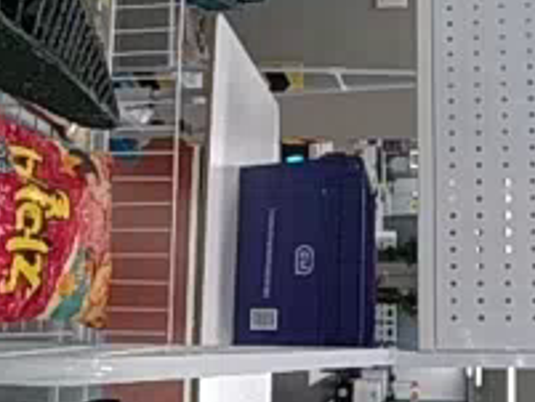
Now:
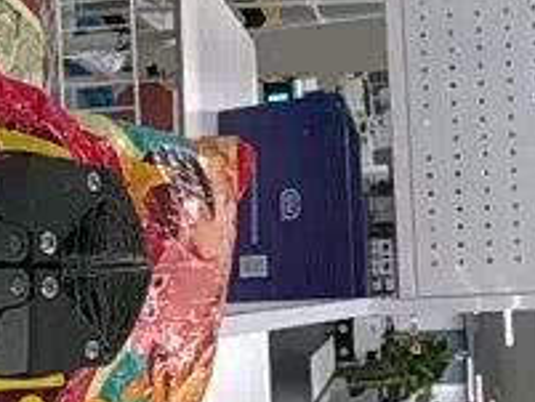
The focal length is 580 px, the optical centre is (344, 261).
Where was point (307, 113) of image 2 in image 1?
[324, 173]
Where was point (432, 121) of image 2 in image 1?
[457, 181]
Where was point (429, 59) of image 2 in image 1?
[457, 124]
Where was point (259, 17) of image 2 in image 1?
[283, 81]
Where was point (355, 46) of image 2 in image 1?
[374, 115]
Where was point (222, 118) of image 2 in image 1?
[243, 174]
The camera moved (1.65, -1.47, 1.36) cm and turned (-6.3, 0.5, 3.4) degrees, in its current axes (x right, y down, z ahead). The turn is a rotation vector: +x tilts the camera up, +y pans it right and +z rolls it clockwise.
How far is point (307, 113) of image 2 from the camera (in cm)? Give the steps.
In image 1: (324, 173)
Lens distortion: small
With the camera's turn undone = (324, 173) rotated by (6.3, -0.5, -3.4) degrees = (311, 108)
Parallax in y = 108 - 113 = -5 px, too small to triangulate
Estimated depth ≈ 140.4 cm
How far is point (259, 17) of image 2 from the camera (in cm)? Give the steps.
In image 1: (283, 81)
Lens distortion: small
With the camera's turn undone = (283, 81) rotated by (6.3, -0.5, -3.4) degrees = (262, 12)
Parallax in y = 12 - 17 = -5 px, too small to triangulate
Estimated depth ≈ 227.2 cm
